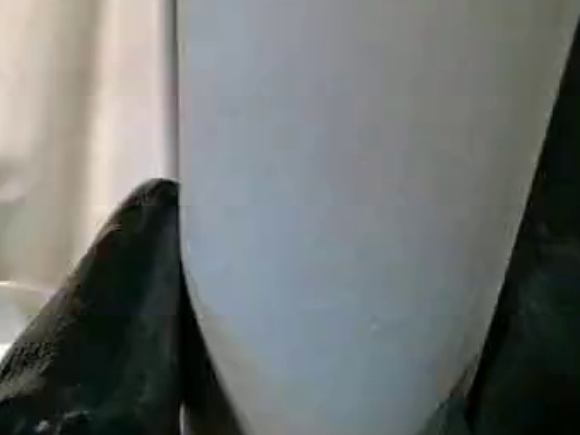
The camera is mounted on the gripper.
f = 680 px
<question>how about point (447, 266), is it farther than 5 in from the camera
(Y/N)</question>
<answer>N.</answer>
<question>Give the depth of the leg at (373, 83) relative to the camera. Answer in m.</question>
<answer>0.051 m from the camera.</answer>
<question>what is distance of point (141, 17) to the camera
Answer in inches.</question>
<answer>The depth is 14.4 in.</answer>
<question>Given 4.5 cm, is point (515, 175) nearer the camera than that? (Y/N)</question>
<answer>N.</answer>
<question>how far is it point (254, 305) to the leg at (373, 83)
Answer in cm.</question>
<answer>Straight line: 2.5 cm.</answer>
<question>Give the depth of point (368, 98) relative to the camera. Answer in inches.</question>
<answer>It's roughly 2.0 in from the lens.</answer>
